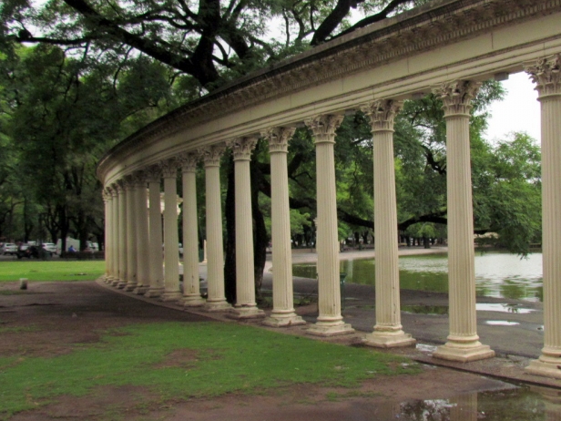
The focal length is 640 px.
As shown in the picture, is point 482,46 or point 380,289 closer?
point 482,46

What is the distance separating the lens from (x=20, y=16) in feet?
71.7

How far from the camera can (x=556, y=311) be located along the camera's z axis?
11.0 m

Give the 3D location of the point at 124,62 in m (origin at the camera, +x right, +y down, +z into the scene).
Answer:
(-5.62, -5.37, 24.34)

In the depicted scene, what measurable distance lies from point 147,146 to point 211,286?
7877mm

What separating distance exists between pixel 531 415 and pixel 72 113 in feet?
65.1

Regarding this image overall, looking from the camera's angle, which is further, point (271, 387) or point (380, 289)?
point (380, 289)

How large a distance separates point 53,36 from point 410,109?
1345 cm

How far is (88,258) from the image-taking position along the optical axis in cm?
7474

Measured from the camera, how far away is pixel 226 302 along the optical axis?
2317 cm

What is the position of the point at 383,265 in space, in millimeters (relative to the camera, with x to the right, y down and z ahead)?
(2448, 1304, 15020)

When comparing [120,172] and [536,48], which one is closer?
[536,48]

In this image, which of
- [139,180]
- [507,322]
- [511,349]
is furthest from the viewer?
[139,180]

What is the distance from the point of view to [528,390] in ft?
34.1

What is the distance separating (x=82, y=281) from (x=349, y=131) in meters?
23.1

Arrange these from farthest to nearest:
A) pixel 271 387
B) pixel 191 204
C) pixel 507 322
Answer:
pixel 191 204 > pixel 507 322 > pixel 271 387

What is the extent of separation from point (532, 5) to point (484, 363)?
6.86 metres

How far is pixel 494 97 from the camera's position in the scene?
2569 centimetres

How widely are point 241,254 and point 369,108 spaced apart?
24.9ft

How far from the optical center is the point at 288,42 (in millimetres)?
25692

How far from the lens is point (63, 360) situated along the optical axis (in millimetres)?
13351

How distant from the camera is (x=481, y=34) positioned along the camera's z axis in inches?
480

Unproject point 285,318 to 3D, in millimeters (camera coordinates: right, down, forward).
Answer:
(160, 3120, 18592)
